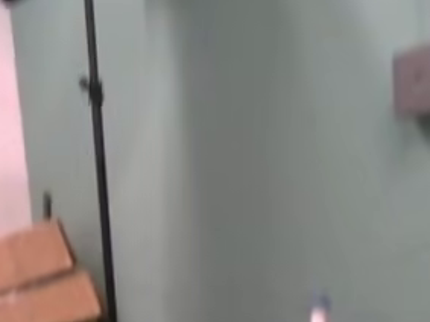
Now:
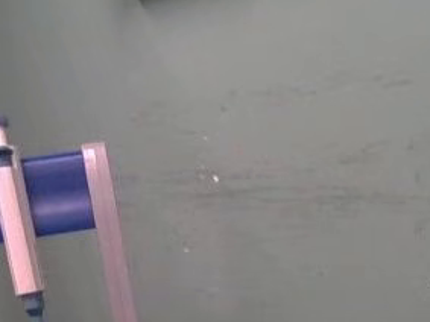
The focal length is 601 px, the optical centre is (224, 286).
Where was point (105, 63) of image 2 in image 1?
[372, 193]
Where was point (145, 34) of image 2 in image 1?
[424, 171]
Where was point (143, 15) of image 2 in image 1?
[426, 152]
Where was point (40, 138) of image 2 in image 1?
[283, 253]
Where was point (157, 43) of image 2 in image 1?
out of view
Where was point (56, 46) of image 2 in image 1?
[319, 169]
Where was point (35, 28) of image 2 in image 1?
[299, 148]
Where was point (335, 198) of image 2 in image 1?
out of view
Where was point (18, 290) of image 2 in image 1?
out of view
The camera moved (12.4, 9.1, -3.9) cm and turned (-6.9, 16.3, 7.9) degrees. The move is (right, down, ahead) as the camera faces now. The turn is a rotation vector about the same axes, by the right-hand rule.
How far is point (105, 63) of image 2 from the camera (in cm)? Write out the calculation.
In image 1: (372, 193)
Lens distortion: small
With the camera's turn undone = (372, 193) rotated by (6.9, -16.3, -7.9) degrees = (181, 112)
Disparity in x = 181 − 105 = 76 px
Pixels from centre = 181 − 224 = -43 px
Depth = (focal length × move right − pixels from centre × move ahead) ÷ disparity = (601 × 12.4 − (-43) × (-3.9)) ÷ 76 = (7452.4 − 167.7) ÷ 76 = 7284.7 ÷ 76 = 95.9 cm
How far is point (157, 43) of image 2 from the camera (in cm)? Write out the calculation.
In image 1: out of view, so can't triangulate
Depth by eye ≈ 86.7 cm
